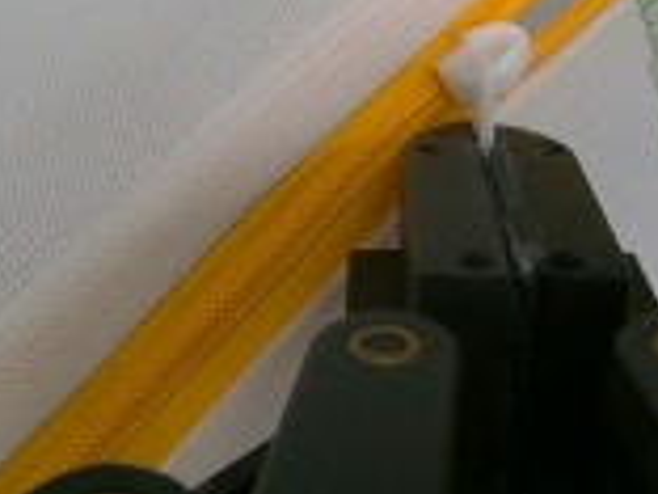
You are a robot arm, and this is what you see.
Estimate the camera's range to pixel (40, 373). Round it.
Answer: 10 centimetres
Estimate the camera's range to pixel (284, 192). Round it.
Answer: 12 centimetres
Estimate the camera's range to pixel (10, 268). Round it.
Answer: 10 centimetres
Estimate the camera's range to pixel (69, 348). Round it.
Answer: 10 centimetres
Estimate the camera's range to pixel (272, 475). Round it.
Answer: 6 centimetres
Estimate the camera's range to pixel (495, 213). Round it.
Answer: 9 centimetres
